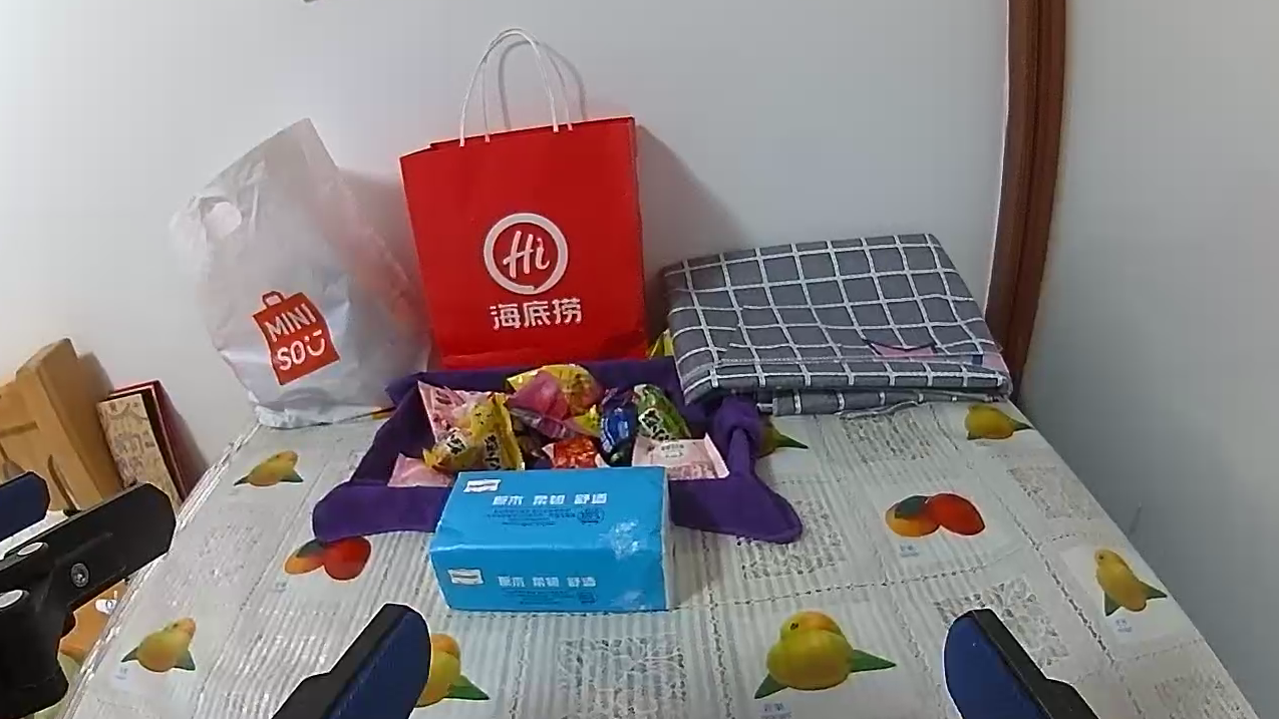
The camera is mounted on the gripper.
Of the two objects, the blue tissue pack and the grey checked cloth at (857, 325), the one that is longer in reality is the grey checked cloth.
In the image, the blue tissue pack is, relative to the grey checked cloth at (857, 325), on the left.
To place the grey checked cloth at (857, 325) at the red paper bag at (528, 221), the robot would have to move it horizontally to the left in the image.
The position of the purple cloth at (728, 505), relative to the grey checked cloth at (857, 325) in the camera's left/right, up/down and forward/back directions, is 15.0 centimeters to the left, 17.0 centimeters down and 18.7 centimeters back.
